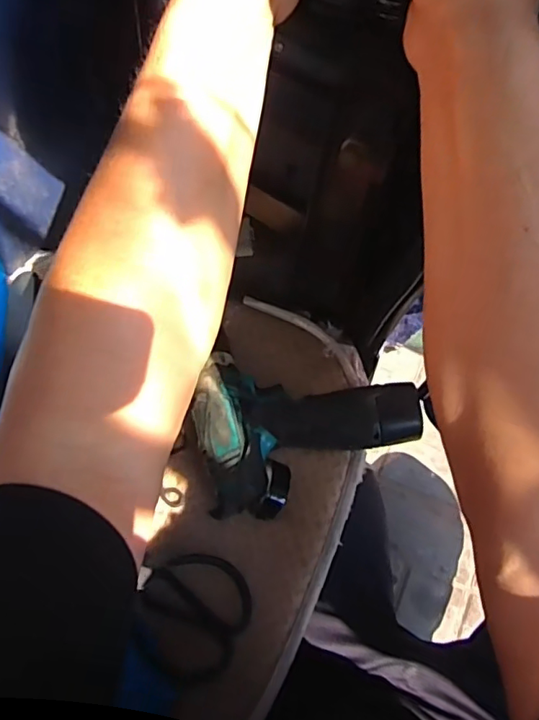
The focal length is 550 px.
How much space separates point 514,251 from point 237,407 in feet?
1.02

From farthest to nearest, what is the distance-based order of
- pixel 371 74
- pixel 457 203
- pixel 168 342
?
pixel 371 74 > pixel 168 342 > pixel 457 203

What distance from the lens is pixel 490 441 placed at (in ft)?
0.76

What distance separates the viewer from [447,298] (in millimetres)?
243

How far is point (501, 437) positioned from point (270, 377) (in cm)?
32.0

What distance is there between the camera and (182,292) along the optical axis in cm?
25.8

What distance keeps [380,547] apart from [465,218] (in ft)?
1.64

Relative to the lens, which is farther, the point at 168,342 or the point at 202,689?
the point at 202,689

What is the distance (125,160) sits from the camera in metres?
0.24

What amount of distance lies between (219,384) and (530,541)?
1.051ft

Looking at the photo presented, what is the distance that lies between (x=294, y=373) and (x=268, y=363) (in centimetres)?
2.8

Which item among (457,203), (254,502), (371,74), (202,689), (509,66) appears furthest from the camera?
(254,502)

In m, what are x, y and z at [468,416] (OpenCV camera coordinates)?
(0.087, 0.025, 0.240)

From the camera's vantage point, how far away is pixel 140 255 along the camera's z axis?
24.4 centimetres

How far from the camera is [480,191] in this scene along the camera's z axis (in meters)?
0.23

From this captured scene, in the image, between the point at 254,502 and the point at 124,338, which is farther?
the point at 254,502

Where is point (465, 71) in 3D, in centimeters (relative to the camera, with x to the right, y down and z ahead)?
(7.9, -11.7, 22.2)

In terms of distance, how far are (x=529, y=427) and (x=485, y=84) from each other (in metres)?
0.14

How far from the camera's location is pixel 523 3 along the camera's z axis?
0.694 ft

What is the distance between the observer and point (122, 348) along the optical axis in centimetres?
25.4

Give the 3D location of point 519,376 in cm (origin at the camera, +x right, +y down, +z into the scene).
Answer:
(10.1, 0.7, 22.1)

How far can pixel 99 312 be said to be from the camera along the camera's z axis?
247 mm

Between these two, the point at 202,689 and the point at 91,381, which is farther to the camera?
the point at 202,689
